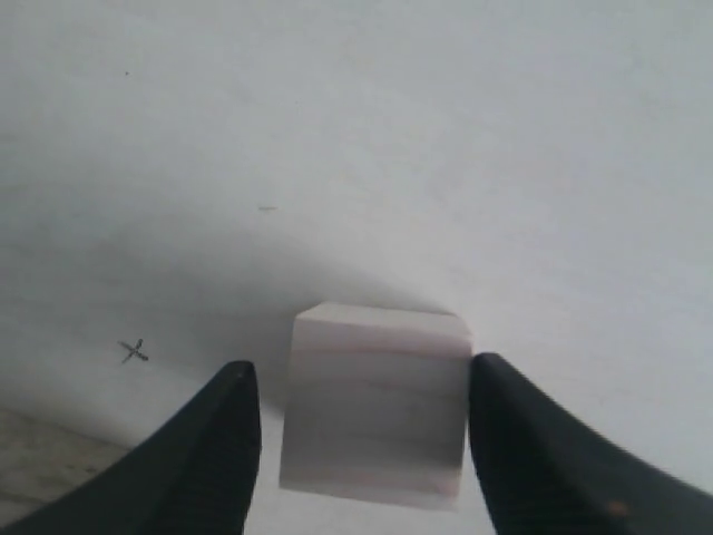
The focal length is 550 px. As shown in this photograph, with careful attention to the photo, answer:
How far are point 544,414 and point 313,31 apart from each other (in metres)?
0.128

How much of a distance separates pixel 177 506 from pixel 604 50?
154 mm

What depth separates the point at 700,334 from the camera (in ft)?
0.497

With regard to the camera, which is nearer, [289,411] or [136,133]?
[289,411]

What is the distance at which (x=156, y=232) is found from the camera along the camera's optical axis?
170 millimetres

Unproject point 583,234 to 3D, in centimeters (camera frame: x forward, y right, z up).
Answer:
(15.6, 6.4, 0.3)

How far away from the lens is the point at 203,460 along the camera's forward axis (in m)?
0.090

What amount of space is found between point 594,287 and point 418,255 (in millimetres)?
50

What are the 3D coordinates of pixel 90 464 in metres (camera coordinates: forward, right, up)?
(0.156, -0.075, -0.062)

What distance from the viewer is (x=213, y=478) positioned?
0.095m

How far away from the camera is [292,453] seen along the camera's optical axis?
0.404ft

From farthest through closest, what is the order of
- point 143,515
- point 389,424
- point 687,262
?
point 687,262
point 389,424
point 143,515

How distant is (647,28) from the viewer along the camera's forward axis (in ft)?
0.511

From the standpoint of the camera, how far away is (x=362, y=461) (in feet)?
0.398

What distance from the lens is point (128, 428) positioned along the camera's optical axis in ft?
0.555

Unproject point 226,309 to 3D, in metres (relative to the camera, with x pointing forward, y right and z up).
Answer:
(0.167, -0.039, -0.019)

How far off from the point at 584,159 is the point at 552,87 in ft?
0.075

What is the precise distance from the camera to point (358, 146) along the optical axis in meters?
0.164

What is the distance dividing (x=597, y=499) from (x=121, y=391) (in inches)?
5.69

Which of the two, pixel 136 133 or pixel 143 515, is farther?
pixel 136 133

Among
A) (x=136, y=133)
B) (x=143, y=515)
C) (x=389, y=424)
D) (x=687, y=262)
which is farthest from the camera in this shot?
(x=136, y=133)

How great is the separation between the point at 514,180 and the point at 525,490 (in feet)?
0.294

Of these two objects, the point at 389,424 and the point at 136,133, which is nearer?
the point at 389,424
